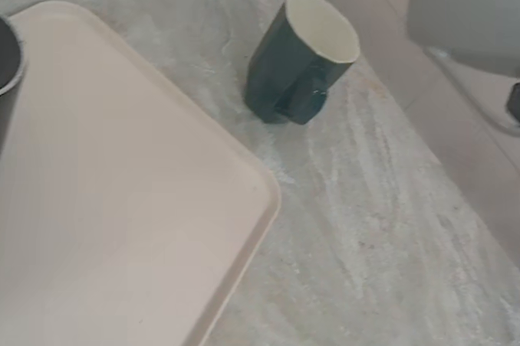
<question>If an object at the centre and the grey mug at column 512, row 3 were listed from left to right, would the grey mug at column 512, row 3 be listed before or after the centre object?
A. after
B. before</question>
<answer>A. after</answer>
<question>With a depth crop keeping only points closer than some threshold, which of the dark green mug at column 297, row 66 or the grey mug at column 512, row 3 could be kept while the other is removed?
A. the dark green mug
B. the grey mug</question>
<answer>B. the grey mug</answer>
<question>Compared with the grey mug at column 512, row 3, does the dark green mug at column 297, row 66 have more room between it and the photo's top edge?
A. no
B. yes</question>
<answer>B. yes</answer>
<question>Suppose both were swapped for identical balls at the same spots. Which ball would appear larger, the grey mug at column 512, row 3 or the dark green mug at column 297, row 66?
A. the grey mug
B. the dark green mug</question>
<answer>A. the grey mug</answer>
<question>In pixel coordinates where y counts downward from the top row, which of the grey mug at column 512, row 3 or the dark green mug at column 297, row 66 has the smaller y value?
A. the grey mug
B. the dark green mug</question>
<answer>A. the grey mug</answer>
